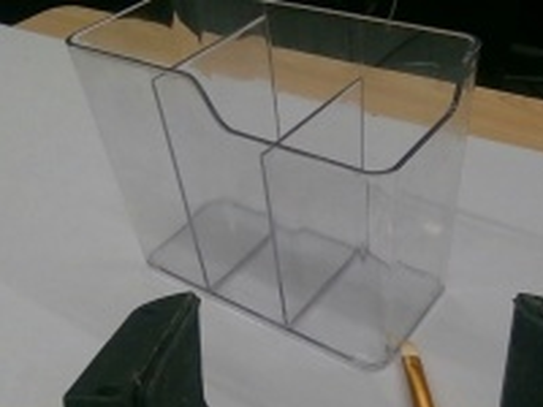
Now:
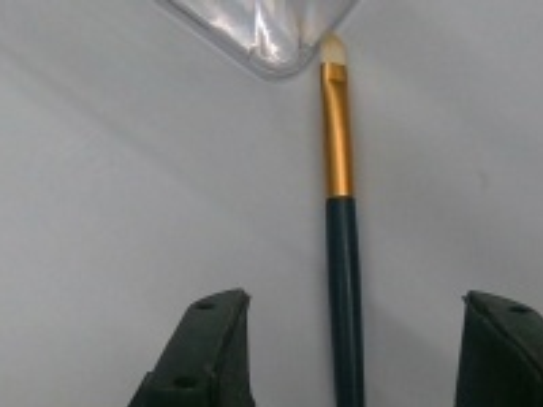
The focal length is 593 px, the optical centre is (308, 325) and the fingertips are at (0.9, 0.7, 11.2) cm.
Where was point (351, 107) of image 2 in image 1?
[428, 379]
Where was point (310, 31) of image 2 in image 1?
[392, 341]
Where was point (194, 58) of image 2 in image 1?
[314, 365]
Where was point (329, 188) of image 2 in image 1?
out of view
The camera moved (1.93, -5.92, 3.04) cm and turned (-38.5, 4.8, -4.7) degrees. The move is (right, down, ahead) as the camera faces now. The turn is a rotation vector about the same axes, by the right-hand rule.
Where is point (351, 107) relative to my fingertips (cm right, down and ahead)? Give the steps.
Same point in image 1: (428, 379)
Lens distortion: small
Without the rotation = (428, 379) rotated by (38.5, -4.8, 4.7) degrees = (405, -51)
Parallax in y = -51 − 107 = -158 px
Pixels from centre = -51 − 325 = -376 px
Depth = (focal length × move down − pixels from centre × move ahead) ÷ parallax = (593 × (-5.92) − (-376) × 3.04) ÷ (-158) = (-3510.56 − (-1143.04)) ÷ (-158) = -2367.52 ÷ (-158) = 15.0 cm
Right of the camera = (x − centre x) × depth ÷ focal length = (351 − 308) × 15.0 ÷ 593 = 1.1 cm
Down from the camera = (y − centre y) × depth ÷ focal length = (107 − 325) × 15.0 ÷ 593 = -5.5 cm
From the fingertips = (right, down, depth) − fingertips = (1.1, -5.5, 15.0) − (0.9, 0.7, 11.2) = (0.2, -6.2, 3.8) cm
Is that point where the fingertips would close? no
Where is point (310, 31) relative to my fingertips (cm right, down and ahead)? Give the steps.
Same point in image 1: (392, 341)
Lens distortion: small
Without the rotation = (392, 341) rotated by (38.5, -4.8, 4.7) degrees = (372, -111)
Parallax in y = -111 − 31 = -142 px
Pixels from centre = -111 − 325 = -436 px
Depth = (focal length × move down − pixels from centre × move ahead) ÷ parallax = (593 × (-5.92) − (-436) × 3.04) ÷ (-142) = (-3510.56 − (-1325.44)) ÷ (-142) = -2185.12 ÷ (-142) = 15.4 cm
Right of the camera = (x − centre x) × depth ÷ focal length = (310 − 308) × 15.4 ÷ 593 = 0.1 cm
Down from the camera = (y − centre y) × depth ÷ focal length = (31 − 325) × 15.4 ÷ 593 = -7.6 cm
From the fingertips = (right, down, depth) − fingertips = (0.1, -7.6, 15.4) − (0.9, 0.7, 11.2) = (-0.8, -8.3, 4.2) cm
Is that point where the fingertips would close? no
